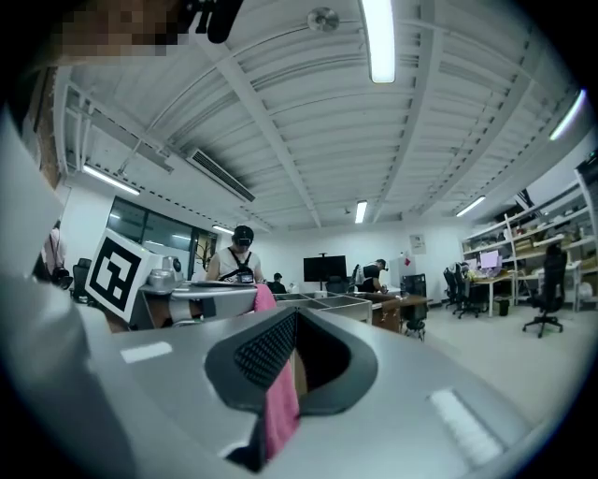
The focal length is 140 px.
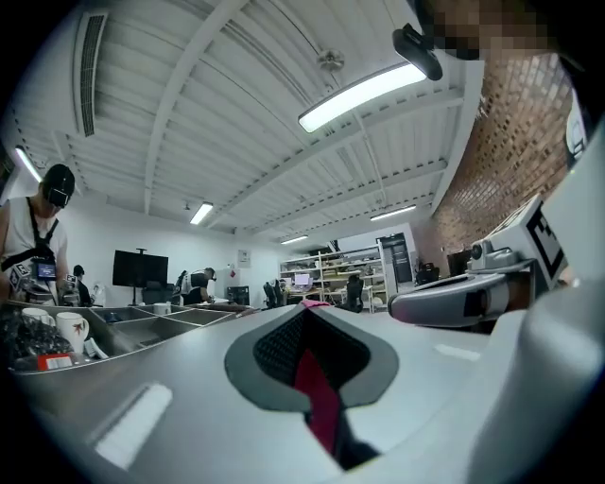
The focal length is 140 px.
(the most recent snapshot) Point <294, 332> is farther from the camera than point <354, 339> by 25 millimetres.
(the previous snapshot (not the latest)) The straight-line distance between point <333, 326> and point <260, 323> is 43 millimetres.
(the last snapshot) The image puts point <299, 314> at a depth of 92 millimetres.
